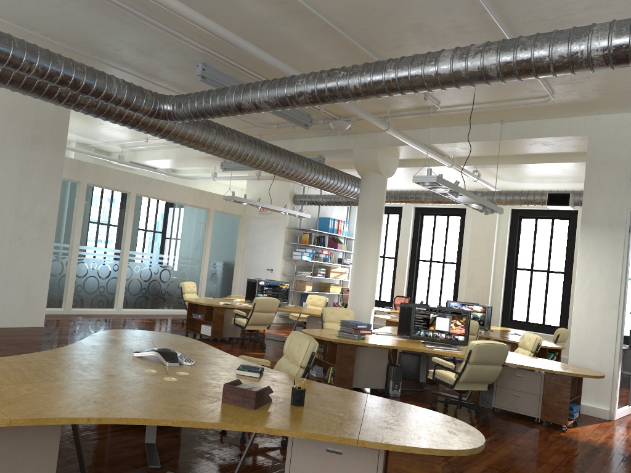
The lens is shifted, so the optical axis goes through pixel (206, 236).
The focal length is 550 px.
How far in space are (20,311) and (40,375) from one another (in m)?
6.68

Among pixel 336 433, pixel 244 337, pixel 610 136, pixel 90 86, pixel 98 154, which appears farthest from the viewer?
pixel 98 154

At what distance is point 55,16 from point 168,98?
173 centimetres

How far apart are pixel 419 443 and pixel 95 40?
6501 millimetres

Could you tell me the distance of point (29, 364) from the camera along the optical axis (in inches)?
153

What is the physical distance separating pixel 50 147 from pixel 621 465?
937 centimetres

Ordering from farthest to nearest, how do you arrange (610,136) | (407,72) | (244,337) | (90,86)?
(244,337) > (610,136) > (90,86) > (407,72)

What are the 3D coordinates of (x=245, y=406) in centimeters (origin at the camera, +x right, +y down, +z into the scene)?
(24, 106, 339)

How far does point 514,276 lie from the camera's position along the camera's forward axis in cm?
1521

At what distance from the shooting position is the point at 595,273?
803cm

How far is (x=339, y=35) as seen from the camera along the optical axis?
6.49 meters

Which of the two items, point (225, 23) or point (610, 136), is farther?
point (610, 136)

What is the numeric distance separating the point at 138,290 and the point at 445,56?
10.4m

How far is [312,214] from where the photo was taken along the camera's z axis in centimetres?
1677

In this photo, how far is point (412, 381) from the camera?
353 inches

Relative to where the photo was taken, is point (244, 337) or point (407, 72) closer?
point (407, 72)

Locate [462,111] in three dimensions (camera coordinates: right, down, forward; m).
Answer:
(4.11, -2.01, 8.77)

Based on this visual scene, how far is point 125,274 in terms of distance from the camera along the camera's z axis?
13.5 meters

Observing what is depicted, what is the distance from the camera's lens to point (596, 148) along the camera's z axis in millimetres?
8186

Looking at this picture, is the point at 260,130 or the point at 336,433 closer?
the point at 336,433

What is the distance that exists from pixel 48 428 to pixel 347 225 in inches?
601

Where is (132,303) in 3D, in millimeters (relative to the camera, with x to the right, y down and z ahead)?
(-1866, 1712, 13865)

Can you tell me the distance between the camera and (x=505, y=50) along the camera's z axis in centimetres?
440
